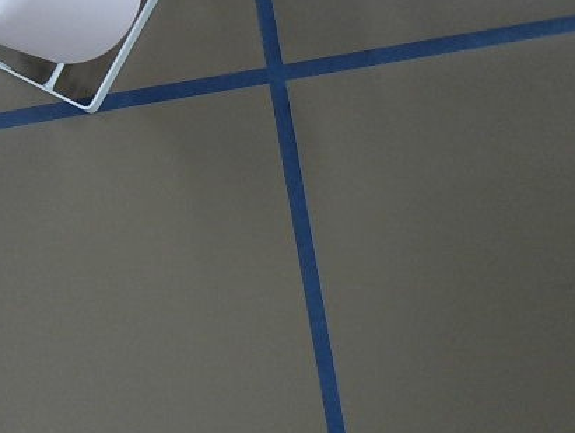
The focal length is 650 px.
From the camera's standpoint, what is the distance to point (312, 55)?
1.271 ft

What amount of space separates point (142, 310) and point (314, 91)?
165 mm

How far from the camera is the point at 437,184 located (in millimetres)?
395

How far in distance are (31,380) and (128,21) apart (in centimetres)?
22.0

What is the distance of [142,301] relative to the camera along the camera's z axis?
0.382 meters

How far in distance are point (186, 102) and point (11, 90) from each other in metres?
0.105

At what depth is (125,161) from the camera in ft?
1.246

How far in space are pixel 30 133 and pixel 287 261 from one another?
0.561 ft

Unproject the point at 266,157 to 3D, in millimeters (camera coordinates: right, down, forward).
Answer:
(-13, -35, 386)

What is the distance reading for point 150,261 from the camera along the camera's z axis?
0.382 metres

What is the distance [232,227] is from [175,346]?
78 millimetres

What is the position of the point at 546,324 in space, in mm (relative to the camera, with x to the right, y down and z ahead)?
(151, 63, 401)

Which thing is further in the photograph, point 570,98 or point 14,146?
point 570,98

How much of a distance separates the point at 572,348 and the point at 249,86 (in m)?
0.245

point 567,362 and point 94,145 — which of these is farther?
point 567,362

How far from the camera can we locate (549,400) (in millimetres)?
402

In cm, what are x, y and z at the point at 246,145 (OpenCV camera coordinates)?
(-2.4, -4.3, 38.5)

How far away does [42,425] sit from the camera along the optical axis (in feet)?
1.243

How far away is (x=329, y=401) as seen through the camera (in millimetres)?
392

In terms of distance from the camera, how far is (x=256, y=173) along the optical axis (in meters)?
0.386

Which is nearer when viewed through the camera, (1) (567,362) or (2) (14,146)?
(2) (14,146)
